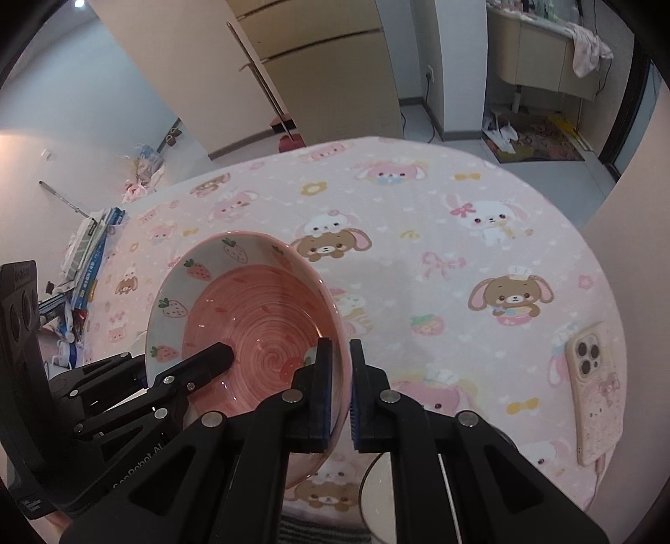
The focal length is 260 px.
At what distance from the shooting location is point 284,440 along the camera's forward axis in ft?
0.205

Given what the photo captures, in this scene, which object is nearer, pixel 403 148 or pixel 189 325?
pixel 189 325

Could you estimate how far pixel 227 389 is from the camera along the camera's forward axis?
5.67 inches

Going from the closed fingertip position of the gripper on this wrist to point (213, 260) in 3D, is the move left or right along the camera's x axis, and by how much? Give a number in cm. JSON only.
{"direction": "left", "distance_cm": 6.5}

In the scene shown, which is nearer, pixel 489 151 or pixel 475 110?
pixel 475 110

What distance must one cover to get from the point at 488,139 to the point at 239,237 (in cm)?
162.5

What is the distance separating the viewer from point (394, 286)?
249mm

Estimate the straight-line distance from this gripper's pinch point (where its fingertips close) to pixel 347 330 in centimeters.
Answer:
11.7

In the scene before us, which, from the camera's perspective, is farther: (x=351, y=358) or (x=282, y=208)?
(x=282, y=208)

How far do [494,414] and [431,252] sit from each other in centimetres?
17.4

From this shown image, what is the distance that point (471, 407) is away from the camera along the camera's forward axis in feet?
0.604

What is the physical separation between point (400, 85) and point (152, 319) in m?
1.806

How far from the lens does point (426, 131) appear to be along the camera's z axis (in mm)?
1290

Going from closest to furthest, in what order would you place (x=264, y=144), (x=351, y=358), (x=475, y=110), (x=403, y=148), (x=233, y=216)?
(x=351, y=358) → (x=403, y=148) → (x=233, y=216) → (x=475, y=110) → (x=264, y=144)

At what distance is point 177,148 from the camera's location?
224.1cm

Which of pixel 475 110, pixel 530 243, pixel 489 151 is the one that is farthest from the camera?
pixel 489 151

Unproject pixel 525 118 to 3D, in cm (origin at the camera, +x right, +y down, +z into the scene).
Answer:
(134.6, -113.0, 115.0)

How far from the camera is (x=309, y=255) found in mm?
290

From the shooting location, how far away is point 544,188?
0.961 m

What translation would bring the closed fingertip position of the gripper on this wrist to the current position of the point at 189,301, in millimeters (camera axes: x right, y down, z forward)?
(-86, -24, 4)

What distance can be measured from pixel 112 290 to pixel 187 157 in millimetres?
2227

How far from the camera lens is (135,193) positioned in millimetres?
1870

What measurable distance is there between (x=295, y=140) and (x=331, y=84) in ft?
1.966

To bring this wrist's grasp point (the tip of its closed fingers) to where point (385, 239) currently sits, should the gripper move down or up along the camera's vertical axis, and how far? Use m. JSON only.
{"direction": "up", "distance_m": 0.079}

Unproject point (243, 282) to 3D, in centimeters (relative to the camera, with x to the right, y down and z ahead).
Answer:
(-5.1, 0.2, 14.0)

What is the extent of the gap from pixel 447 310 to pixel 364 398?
176mm

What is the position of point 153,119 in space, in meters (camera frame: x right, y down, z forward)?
(-2.249, -1.984, 2.137)
